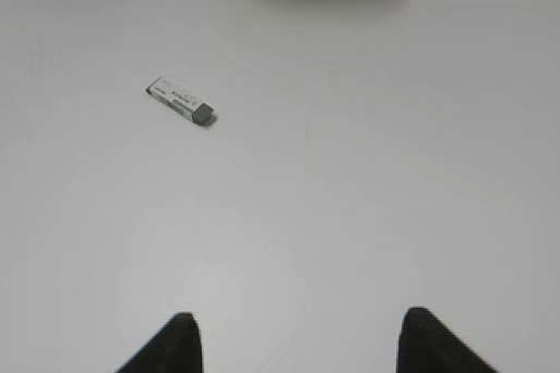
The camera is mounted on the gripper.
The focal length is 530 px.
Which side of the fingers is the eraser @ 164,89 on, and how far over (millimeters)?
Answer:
left: 102 mm
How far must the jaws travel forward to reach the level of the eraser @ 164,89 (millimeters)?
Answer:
338 mm
